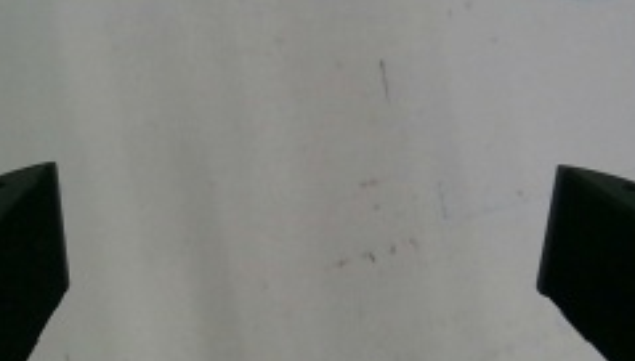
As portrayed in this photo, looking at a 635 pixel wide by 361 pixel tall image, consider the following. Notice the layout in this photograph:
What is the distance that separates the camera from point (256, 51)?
0.690 feet

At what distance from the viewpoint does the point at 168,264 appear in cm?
20.6

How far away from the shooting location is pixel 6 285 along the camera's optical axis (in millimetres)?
75

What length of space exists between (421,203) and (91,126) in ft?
0.417

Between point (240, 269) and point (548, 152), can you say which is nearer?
point (240, 269)

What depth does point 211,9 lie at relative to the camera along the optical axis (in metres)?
0.205

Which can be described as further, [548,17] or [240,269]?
[548,17]

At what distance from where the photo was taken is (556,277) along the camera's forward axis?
0.335ft

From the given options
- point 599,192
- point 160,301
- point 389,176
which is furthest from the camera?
point 389,176

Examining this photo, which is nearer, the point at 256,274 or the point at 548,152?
the point at 256,274

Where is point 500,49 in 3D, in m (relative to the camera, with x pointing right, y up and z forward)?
(0.071, 0.052, 0.236)

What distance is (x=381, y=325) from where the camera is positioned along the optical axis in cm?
22.9

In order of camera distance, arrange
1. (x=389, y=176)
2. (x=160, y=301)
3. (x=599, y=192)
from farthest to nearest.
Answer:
1. (x=389, y=176)
2. (x=160, y=301)
3. (x=599, y=192)

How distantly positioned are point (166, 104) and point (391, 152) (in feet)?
0.286

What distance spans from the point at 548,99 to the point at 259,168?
0.121 m

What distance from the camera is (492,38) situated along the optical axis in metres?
0.235

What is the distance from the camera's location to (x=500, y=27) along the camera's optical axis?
0.236 meters

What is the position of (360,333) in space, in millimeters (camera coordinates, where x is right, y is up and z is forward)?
(15, -58, 227)

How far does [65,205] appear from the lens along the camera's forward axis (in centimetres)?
19.5

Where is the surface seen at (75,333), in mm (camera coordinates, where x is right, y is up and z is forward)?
(-86, -55, 198)

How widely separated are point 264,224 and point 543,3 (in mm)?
142

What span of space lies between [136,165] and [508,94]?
0.483 ft

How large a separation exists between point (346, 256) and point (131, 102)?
0.323 ft
